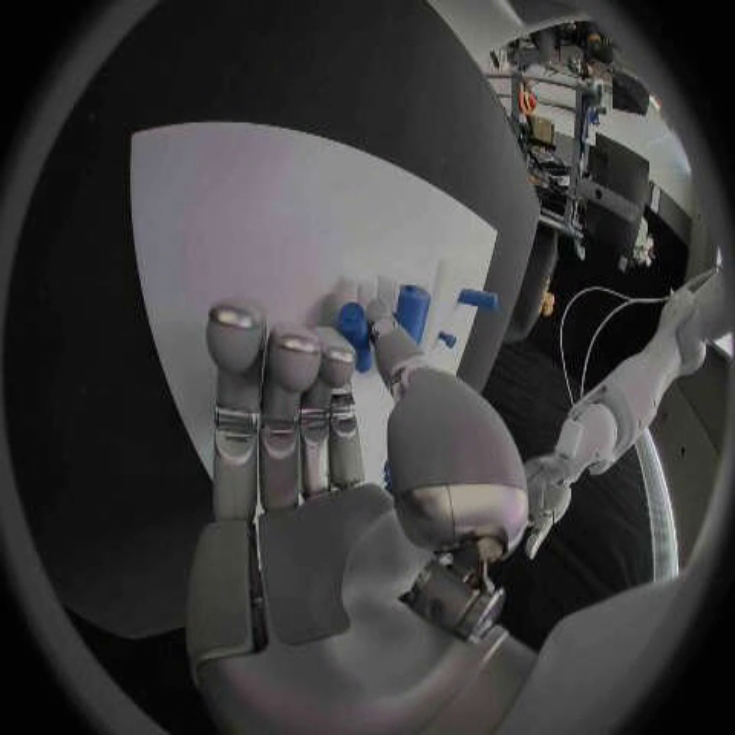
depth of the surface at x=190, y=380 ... 8.8 cm
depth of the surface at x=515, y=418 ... 126.2 cm
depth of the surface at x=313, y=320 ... 12.5 cm
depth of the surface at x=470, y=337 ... 34.5 cm
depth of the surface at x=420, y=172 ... 12.8 cm
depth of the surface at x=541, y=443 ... 111.2 cm
